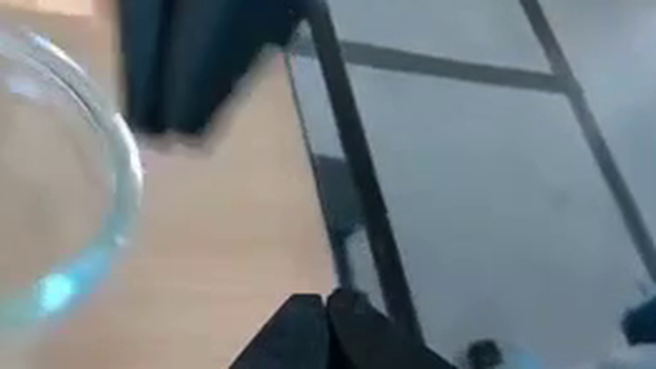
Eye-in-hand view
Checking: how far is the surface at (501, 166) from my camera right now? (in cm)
Approx. 196.8 centimetres
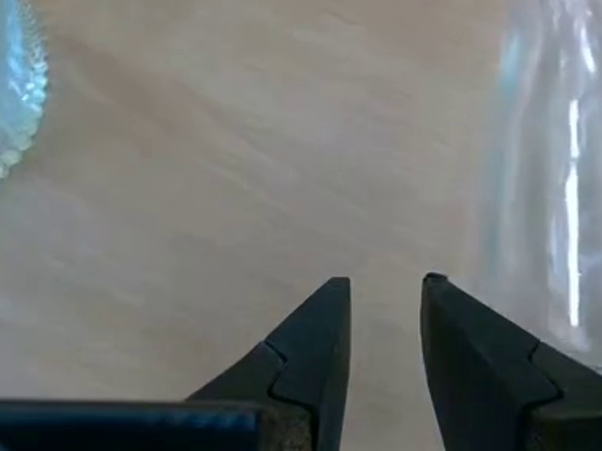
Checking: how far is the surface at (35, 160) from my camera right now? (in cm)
Approx. 12.8 centimetres
